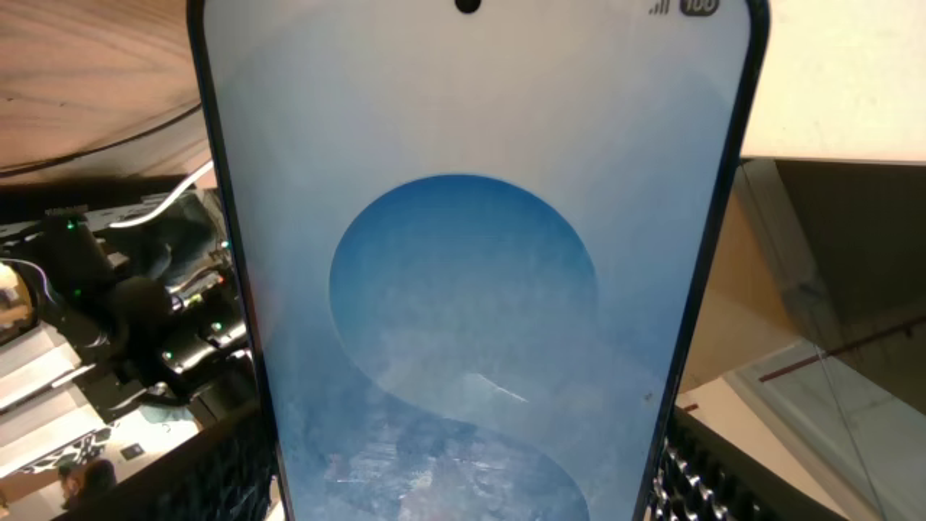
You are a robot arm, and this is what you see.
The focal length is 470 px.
Q: If I want the fingers aimed exactly at the phone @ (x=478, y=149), how do I shift them without going forward? No need to be exact. Answer in a sentence.
A: Lining the jaws up with the phone requires a translation of 3 mm to the right and 56 mm up.
